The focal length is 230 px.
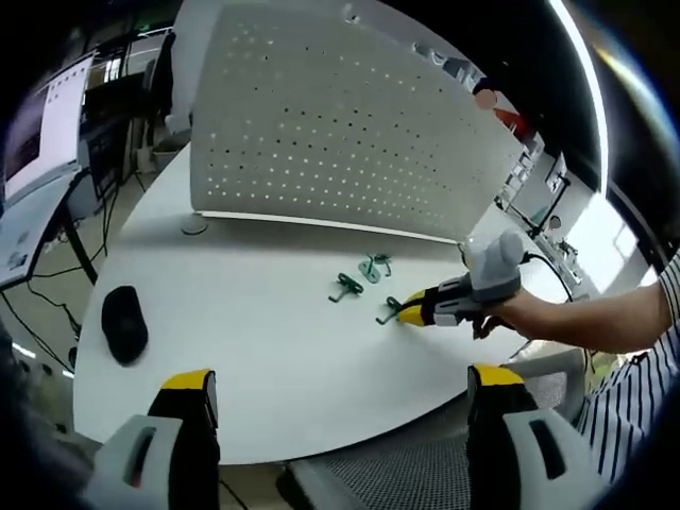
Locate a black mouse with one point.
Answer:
(124,322)

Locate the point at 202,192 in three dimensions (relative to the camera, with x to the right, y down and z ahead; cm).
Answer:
(-23.9, -12.5, 32.0)

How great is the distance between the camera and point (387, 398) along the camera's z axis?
0.779 ft

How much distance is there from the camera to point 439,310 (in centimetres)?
27.6

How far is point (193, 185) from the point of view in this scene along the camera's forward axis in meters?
0.30

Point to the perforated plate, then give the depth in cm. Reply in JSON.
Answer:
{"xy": [340, 128], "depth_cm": 30.8}

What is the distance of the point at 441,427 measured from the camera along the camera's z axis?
22.5 cm

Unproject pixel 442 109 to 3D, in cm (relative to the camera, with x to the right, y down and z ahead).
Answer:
(18.6, -28.3, 30.7)

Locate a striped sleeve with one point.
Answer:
[670, 285]

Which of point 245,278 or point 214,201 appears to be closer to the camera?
point 245,278

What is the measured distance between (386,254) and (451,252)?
0.26 m

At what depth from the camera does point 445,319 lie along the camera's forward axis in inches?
10.67

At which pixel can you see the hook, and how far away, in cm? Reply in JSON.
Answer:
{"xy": [393, 307], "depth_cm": 34.2}

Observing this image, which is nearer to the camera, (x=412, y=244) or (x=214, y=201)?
(x=214, y=201)

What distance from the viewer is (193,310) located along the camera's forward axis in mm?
234

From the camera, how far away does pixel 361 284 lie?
0.36 metres

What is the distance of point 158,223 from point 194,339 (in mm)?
244

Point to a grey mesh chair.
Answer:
[425,478]

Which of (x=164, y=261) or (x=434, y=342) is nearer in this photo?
(x=164, y=261)

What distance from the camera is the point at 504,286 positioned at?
0.21m

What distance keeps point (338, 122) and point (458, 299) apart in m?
0.31

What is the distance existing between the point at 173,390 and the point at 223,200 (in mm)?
352
